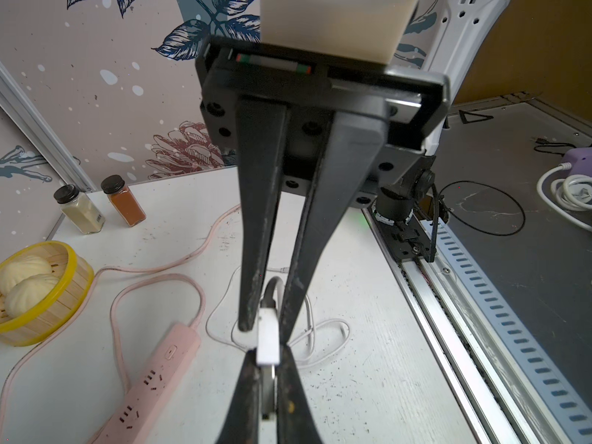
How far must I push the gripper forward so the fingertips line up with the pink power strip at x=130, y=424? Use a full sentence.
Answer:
In the pointing direction, the distance still to close between the jaws and the pink power strip at x=130, y=424 is 4.1 in.
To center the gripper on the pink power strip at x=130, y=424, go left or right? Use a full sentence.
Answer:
With the gripper as reference, the pink power strip at x=130, y=424 sits to the left.
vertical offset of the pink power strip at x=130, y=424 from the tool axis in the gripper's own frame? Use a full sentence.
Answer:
The TCP, moving up or down in the end effector's frame to center on the pink power strip at x=130, y=424, needs to go 10.4 in down.
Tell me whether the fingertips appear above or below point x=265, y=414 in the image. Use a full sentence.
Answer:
The fingertips appear above point x=265, y=414 in the image.
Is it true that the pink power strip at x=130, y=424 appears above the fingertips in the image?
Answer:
No.
